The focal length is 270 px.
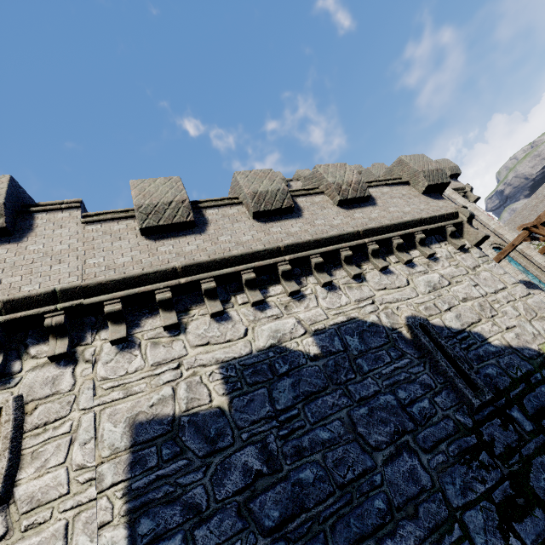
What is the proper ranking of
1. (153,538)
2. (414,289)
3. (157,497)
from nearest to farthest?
(153,538), (157,497), (414,289)

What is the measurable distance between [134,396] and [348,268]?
19.4ft

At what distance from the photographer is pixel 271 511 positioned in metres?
4.19

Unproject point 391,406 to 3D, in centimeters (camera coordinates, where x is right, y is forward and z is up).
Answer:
(240, 551, -271)

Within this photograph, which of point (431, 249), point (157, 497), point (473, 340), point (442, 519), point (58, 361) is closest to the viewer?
point (157, 497)

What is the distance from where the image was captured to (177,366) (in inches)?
213

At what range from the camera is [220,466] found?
4.46 m

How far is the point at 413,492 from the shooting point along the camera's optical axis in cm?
461

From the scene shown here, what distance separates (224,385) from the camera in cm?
530

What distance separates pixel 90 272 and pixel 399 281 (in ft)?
26.0

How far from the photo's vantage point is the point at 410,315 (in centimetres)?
696

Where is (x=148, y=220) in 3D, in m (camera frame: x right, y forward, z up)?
(-3.09, 6.80, 1.29)

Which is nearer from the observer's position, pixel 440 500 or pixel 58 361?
pixel 440 500

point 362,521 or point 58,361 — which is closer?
point 362,521

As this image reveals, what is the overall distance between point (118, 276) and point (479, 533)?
7983mm

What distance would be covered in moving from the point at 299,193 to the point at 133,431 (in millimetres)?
7669

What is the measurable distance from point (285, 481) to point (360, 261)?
583 cm

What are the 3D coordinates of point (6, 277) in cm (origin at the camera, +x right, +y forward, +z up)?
(-541, 554, -10)

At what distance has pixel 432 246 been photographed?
923cm

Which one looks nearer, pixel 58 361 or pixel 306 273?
pixel 58 361

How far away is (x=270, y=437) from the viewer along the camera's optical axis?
484cm

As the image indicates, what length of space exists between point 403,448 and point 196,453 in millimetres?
3724

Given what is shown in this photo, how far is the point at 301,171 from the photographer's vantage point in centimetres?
2466
